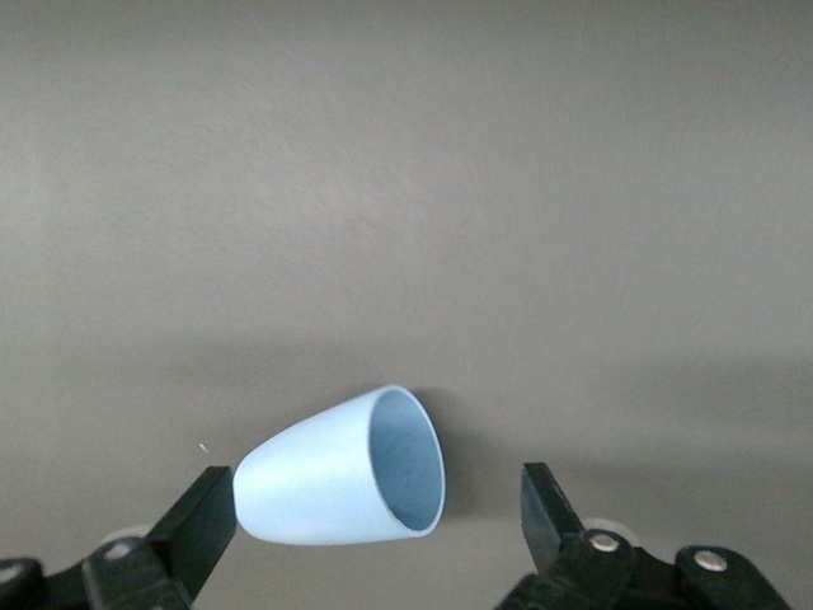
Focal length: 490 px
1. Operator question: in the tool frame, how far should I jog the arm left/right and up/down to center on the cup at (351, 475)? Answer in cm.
1.8 left, 2.2 down
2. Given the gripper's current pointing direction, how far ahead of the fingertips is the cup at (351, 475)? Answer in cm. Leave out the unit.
6.7
